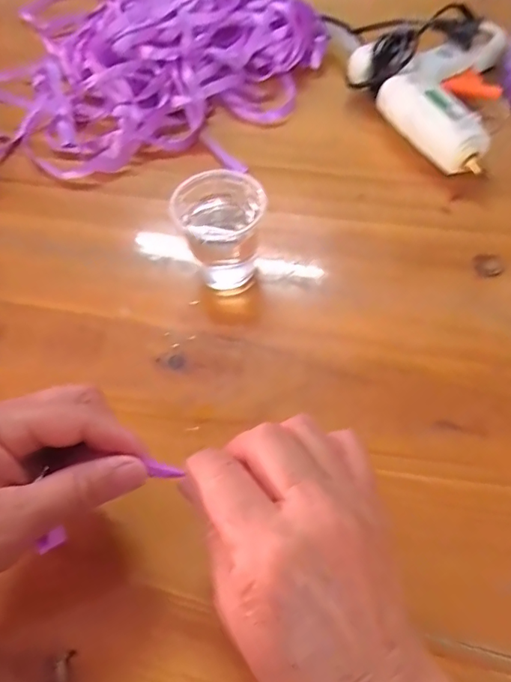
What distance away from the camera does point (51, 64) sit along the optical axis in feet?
1.642

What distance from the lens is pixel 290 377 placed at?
0.325m

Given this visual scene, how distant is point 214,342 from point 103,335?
0.082 m

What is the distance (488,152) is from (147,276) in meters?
0.314

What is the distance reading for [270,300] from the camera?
0.359 metres

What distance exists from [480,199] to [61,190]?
36.2cm

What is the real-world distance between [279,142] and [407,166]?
0.404 feet

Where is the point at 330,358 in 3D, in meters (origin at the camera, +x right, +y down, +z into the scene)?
(0.052, 0.012, 0.329)

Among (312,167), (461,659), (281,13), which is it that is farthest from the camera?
(281,13)

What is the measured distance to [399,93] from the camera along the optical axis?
424 mm

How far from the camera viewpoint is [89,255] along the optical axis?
388 millimetres

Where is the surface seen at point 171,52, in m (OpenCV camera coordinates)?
(-0.083, -0.283, 0.469)

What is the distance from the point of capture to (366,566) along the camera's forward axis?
0.174 meters

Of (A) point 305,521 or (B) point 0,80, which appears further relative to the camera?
(B) point 0,80

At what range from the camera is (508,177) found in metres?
0.404

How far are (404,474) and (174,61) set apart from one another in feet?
1.429

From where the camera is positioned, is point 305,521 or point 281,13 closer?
point 305,521

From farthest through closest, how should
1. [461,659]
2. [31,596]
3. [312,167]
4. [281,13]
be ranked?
[281,13]
[312,167]
[31,596]
[461,659]

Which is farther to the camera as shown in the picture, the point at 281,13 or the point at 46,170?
the point at 281,13

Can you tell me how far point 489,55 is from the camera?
456 millimetres

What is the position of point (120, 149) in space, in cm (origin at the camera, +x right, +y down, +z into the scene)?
(-12.3, -17.4, 43.3)

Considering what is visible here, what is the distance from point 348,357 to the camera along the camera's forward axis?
0.328 m

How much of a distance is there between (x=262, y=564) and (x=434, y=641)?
13.8 centimetres
